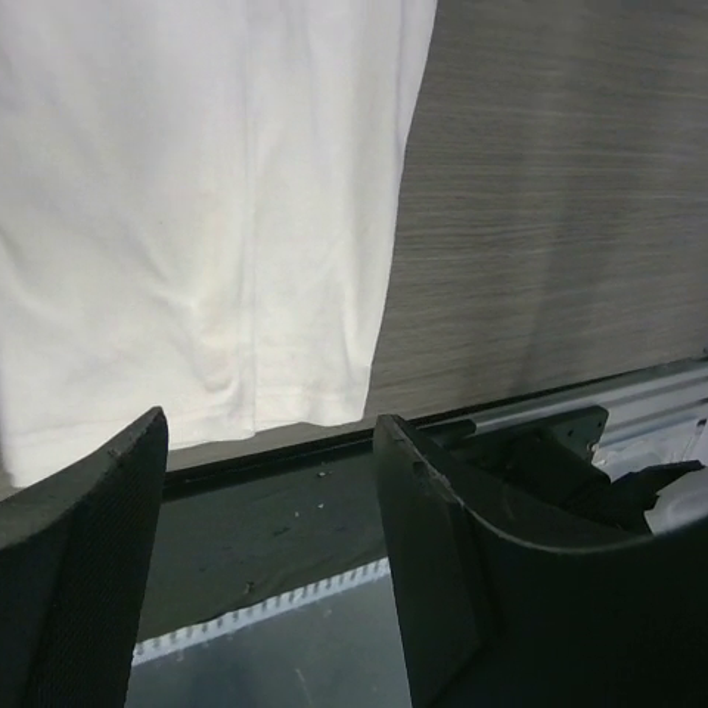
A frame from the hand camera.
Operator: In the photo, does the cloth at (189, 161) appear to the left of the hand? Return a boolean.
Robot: true
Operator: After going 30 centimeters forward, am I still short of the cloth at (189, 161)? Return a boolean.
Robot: false
